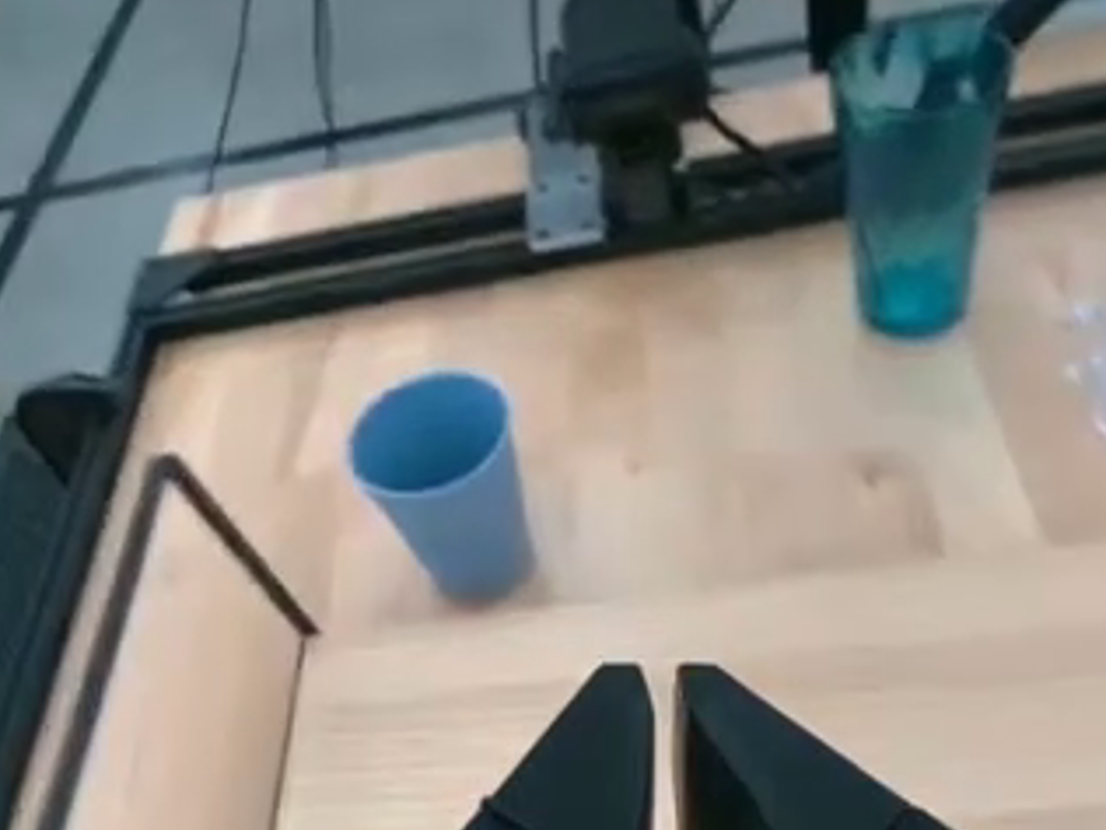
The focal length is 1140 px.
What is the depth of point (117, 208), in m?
2.697
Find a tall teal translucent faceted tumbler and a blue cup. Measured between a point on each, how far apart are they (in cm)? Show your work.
Tall teal translucent faceted tumbler: pixel (918, 75), depth ≈ 60.0 cm
Blue cup: pixel (428, 446), depth ≈ 58.2 cm
Gap in the image plane ≈ 32.6 cm
Depth gap = 60.0 − 58.2 = 1.8 cm
Straight-line distance = √(gap in the image plane² + depth gap²) = √(32.6² + 1.8²) = 32.6 cm
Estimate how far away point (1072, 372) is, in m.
0.625
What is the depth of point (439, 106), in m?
2.664
